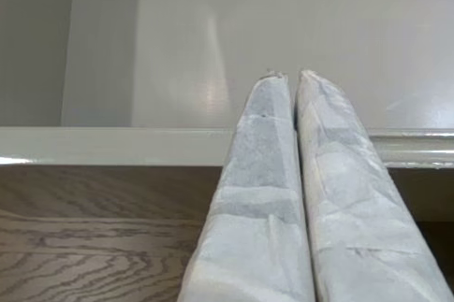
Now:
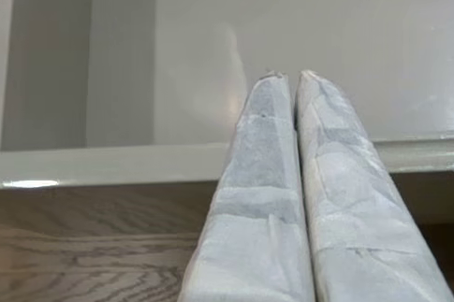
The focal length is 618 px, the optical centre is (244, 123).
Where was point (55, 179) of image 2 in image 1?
[29, 158]
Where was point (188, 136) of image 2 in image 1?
[166, 121]
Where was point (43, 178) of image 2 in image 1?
[16, 155]
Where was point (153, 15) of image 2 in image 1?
out of view
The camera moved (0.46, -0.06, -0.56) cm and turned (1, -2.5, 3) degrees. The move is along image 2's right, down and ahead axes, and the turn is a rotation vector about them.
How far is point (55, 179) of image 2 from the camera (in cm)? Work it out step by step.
Same point in image 1: (29, 158)
Lens distortion: small
Without the rotation = (29, 158) rotated by (-1, 2.5, -3) degrees = (61, 179)
Disparity in x = 61 − 55 = 6 px, too small to triangulate
Depth by eye ≈ 31.2 cm
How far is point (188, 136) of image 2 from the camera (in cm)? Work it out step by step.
Same point in image 1: (166, 121)
Lens distortion: small
Without the rotation = (166, 121) rotated by (-1, 2.5, -3) degrees = (194, 135)
Disparity in x = 194 − 188 = 6 px, too small to triangulate
Depth by eye ≈ 52.3 cm
